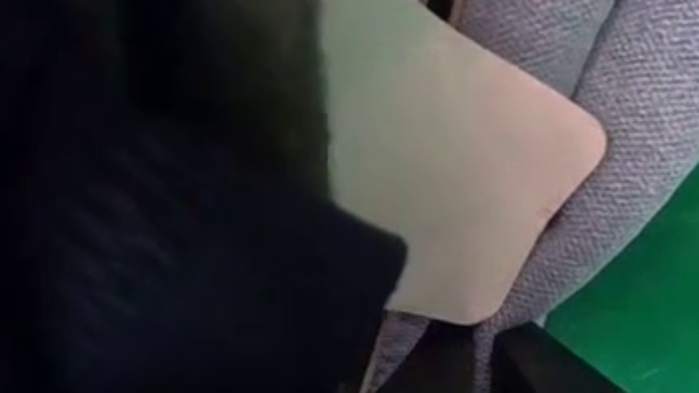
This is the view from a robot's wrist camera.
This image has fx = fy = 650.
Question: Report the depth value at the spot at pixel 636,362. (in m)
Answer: It's roughly 0.11 metres from the lens.

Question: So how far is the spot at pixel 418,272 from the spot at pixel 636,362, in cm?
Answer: roughly 5 centimetres

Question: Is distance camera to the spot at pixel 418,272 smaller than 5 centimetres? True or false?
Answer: False.

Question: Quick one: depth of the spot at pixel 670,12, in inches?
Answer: It's 3 inches away.

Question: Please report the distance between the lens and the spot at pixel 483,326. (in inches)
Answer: I'd say 4 inches.

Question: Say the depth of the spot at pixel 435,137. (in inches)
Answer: Roughly 3 inches from the viewpoint.

